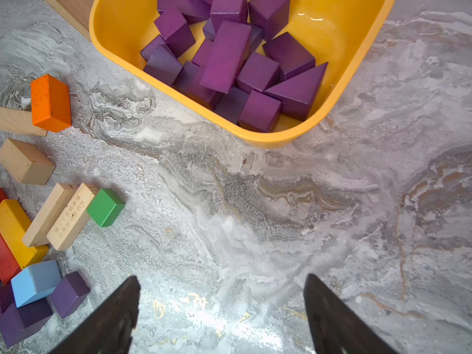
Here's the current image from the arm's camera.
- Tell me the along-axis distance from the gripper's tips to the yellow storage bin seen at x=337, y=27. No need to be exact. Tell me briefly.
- Approximately 17 cm.
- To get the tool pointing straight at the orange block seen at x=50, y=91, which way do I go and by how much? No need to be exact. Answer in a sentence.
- Go 22 cm left and 6 cm up.
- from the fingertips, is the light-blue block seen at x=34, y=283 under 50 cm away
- Yes.
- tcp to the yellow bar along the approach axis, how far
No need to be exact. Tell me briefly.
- 14 cm ahead.
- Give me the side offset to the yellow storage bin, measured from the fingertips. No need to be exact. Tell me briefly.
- Close to 11 cm right.
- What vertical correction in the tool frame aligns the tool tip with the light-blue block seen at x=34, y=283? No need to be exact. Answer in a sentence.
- Move 11 cm down.
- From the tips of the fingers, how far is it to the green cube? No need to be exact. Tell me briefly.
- 18 cm.
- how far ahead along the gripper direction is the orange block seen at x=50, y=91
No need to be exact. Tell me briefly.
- About 20 cm, forward only.
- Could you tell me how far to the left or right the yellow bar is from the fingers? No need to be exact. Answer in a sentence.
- My estimate is 27 cm left.
